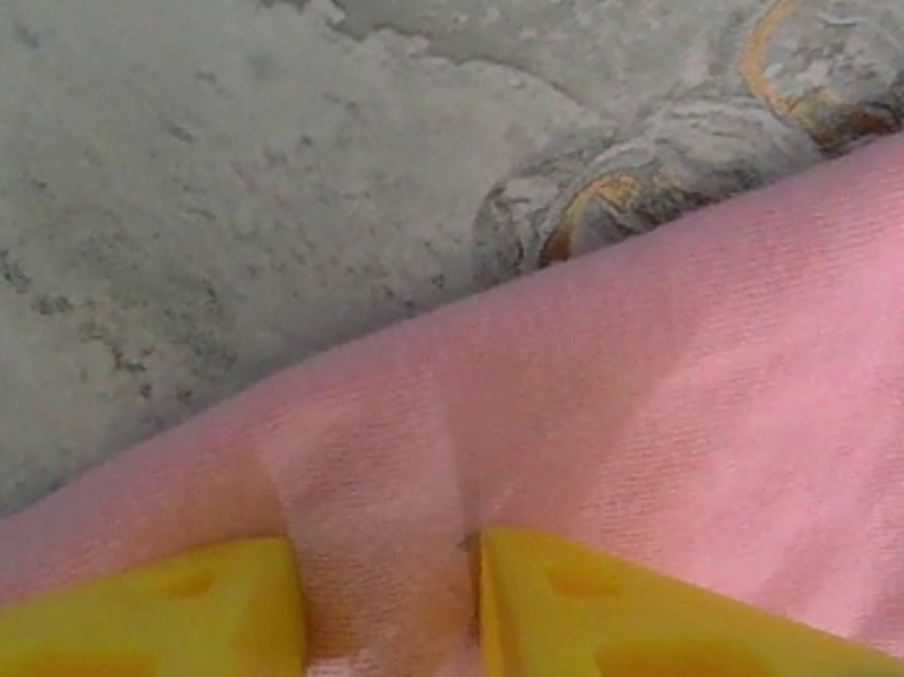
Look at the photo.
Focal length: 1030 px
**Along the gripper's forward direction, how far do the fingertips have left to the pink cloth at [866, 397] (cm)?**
0.7 centimetres

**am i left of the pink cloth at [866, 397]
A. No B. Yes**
B

